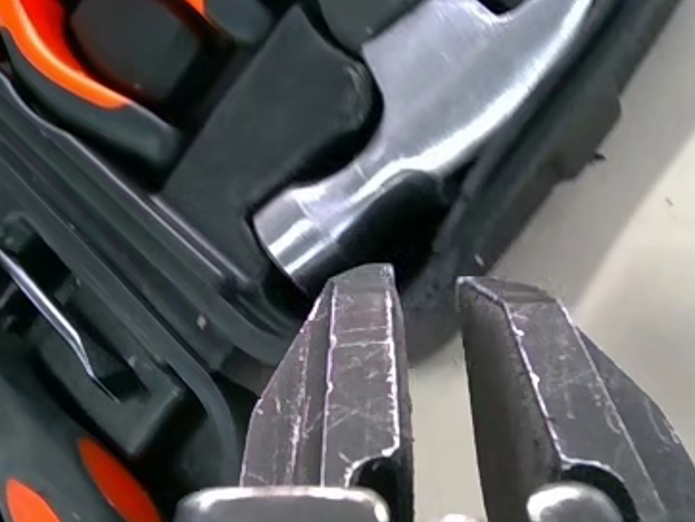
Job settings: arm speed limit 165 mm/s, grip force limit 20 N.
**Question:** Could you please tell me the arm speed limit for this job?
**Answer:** 165 mm/s.

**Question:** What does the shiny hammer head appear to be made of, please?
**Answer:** Polished metal, probably steel.

**Question:** Work out how far the hammer @ (442, 104) is from point (258, 98). (in centimetres) Roughly is fine.
**Answer:** 5 centimetres

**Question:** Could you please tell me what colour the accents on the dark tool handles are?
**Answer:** The accents on the dark handles are bright orange-red.

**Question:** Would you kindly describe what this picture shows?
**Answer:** A two-jawed gripper is held over an open black tool case containing a shiny hammer head and dark handles with orange-red parts, with a pale surface to the right.

